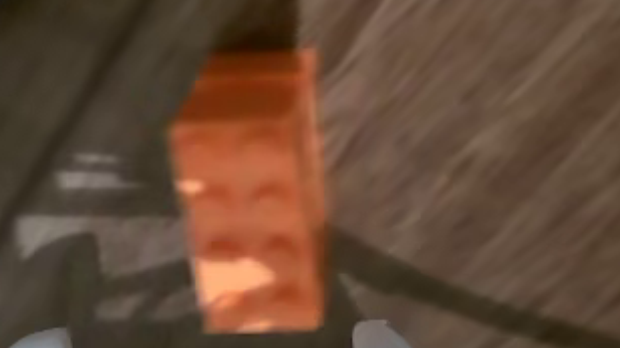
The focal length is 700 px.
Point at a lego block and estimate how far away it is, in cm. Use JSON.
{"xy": [246, 147], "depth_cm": 9.7}
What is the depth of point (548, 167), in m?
0.117
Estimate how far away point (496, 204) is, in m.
0.121
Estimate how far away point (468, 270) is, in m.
0.126
